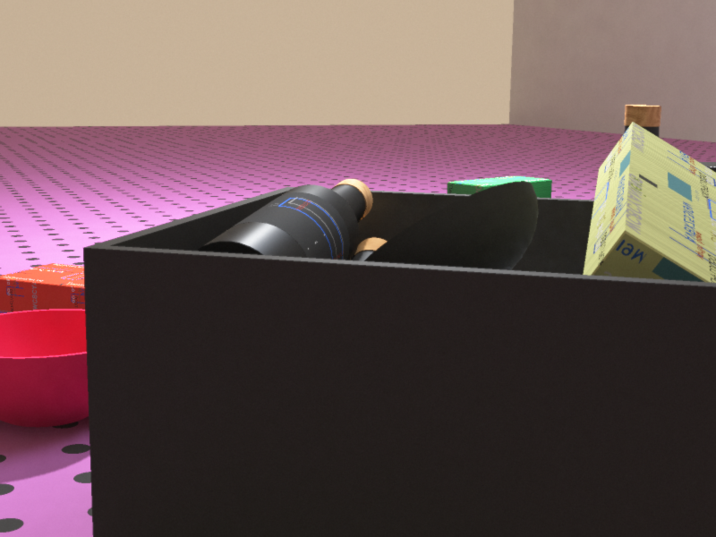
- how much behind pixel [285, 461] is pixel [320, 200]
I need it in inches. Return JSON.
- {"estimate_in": 5}
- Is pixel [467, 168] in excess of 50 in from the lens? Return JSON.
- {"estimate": true}
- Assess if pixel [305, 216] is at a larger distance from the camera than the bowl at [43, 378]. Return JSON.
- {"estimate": false}
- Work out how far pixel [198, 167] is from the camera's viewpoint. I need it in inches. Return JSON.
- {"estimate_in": 113}
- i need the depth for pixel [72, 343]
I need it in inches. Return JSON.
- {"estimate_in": 33}
